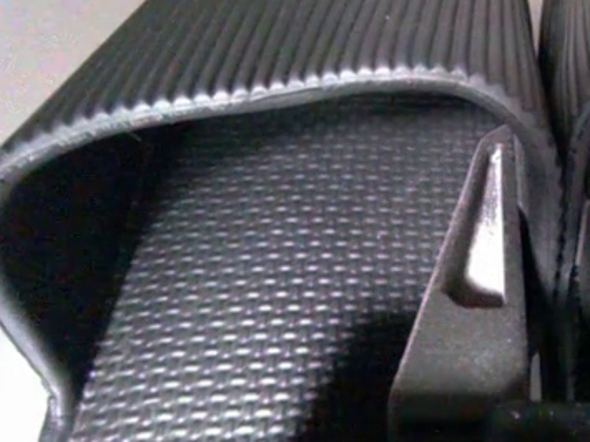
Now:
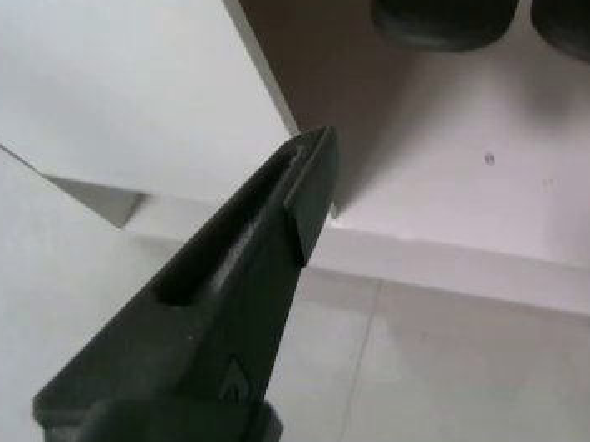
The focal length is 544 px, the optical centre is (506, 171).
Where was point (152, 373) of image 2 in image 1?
on the gripper
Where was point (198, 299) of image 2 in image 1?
on the gripper
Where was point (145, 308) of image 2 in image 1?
on the gripper
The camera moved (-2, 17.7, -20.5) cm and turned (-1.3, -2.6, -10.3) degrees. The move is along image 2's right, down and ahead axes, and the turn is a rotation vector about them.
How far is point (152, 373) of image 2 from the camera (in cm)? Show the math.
Same point in image 1: it moves with the camera, so can't triangulate
Estimated depth ≈ 6.5 cm
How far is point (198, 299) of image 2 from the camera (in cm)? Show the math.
Same point in image 1: it moves with the camera, so can't triangulate
Estimated depth ≈ 7.7 cm
